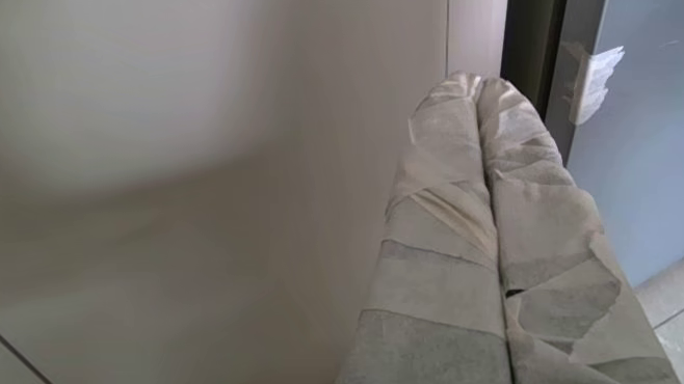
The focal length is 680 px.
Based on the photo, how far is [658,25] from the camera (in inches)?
24.24

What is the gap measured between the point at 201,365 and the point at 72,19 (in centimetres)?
51.2

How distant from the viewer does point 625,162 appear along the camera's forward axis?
0.790 m

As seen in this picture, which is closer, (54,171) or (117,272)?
(54,171)

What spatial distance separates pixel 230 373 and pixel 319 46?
501 millimetres

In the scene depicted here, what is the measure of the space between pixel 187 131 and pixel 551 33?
355 millimetres

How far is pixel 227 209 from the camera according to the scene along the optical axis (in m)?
0.667

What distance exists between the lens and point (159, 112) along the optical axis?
0.548m

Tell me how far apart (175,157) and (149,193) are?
0.043 m

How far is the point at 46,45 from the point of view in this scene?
1.525 ft

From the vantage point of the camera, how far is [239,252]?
0.726 meters

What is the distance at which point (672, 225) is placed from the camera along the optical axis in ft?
3.395

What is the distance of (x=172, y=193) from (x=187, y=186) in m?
0.014

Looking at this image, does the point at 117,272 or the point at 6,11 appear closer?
the point at 6,11

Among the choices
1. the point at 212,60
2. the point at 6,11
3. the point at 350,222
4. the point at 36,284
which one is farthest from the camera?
the point at 350,222

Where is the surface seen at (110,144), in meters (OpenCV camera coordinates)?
(-0.179, -0.039, 0.550)

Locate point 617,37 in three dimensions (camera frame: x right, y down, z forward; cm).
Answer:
(25.3, -14.3, 60.0)

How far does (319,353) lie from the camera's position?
0.982m

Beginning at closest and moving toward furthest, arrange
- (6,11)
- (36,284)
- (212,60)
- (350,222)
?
1. (6,11)
2. (212,60)
3. (36,284)
4. (350,222)

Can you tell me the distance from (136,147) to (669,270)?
1025 millimetres

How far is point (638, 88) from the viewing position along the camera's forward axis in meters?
0.683

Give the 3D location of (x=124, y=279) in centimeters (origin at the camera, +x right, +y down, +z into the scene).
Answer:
(-20.5, 8.1, 68.0)
